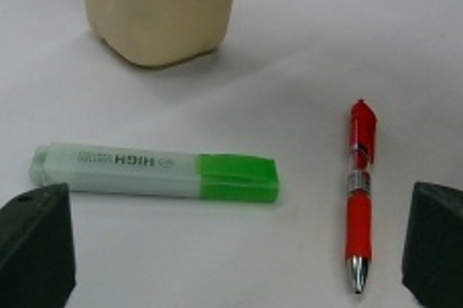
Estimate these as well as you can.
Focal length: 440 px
Operator: Can the hand, opened 1.2 cm, get around the green cap located at (238, 177)?
(a) No
(b) Yes
Robot: (a) No
Operator: Is the breadth of the green highlighter located at (102, 171) smaller than 4 cm?
(a) No
(b) Yes
Robot: (b) Yes
Operator: how long is the green cap located at (238, 177) actually, not in the image
(a) 7 cm
(b) 2 cm
(c) 4 cm
Robot: (c) 4 cm
Operator: Is the red pen located at (362, 116) or the green highlighter located at (102, 171) the nearer one?
(a) the red pen
(b) the green highlighter
Robot: (b) the green highlighter
Operator: length the green highlighter located at (102, 171) please
(a) 12 cm
(b) 26 cm
(c) 6 cm
(d) 3 cm
Robot: (a) 12 cm
